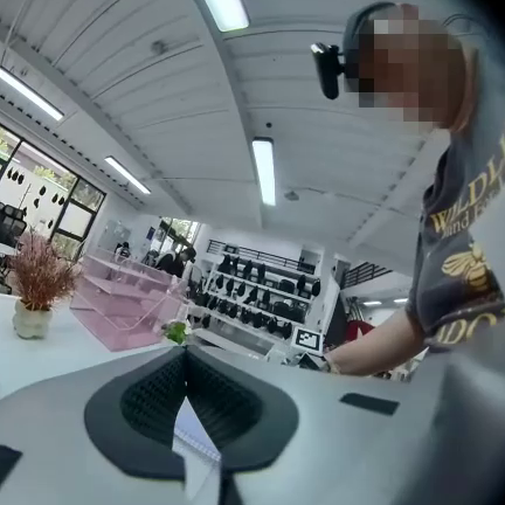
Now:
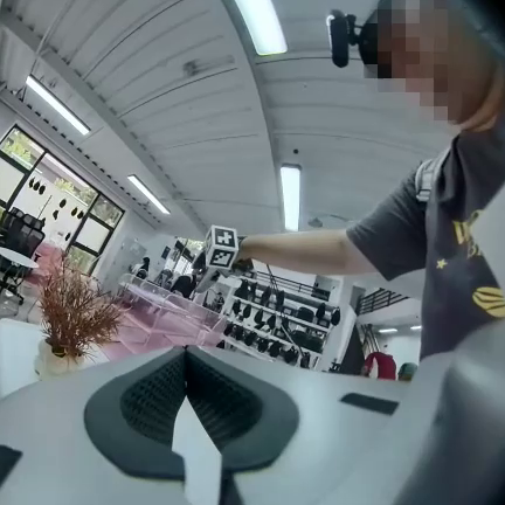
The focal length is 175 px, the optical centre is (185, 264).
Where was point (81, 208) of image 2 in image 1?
[61, 194]
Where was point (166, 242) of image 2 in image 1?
[150, 223]
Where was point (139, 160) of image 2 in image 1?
[115, 141]
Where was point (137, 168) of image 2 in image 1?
[114, 150]
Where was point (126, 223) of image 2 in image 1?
[109, 206]
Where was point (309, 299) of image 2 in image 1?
[291, 272]
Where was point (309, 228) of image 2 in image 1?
[286, 201]
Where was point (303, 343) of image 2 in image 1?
[285, 313]
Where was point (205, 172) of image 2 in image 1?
[181, 149]
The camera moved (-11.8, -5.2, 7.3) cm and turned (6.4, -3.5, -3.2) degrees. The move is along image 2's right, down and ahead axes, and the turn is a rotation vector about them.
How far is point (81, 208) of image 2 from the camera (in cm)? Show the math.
In image 1: (61, 194)
Lens distortion: too large to triangulate
Estimated depth ≈ 401.2 cm
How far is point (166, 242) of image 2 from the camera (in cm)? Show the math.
In image 1: (150, 223)
Lens distortion: small
Corrected for the turn = (150, 223) rotated by (-6.4, 3.5, 3.2) degrees = (163, 242)
Parallax in x = 163 - 166 = -3 px, too small to triangulate
Estimated depth ≈ 550.4 cm
